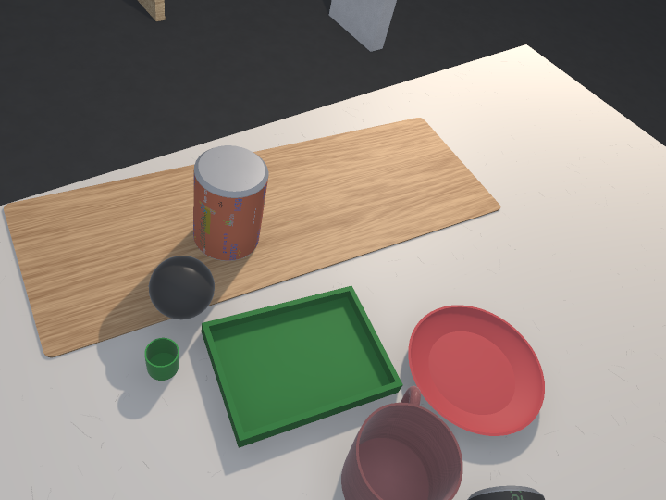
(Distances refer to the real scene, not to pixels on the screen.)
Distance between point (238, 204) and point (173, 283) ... 10 centimetres
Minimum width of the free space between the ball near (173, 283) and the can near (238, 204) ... 3 centimetres
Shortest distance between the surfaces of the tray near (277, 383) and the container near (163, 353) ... 3 centimetres
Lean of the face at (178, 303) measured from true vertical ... 26 deg
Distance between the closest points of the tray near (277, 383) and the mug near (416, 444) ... 2 centimetres
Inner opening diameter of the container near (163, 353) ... 3 centimetres
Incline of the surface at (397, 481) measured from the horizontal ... 0 deg
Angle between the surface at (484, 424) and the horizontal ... 26 deg
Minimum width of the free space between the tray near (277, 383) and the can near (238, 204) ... 7 centimetres
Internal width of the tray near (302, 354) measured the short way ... 11 centimetres
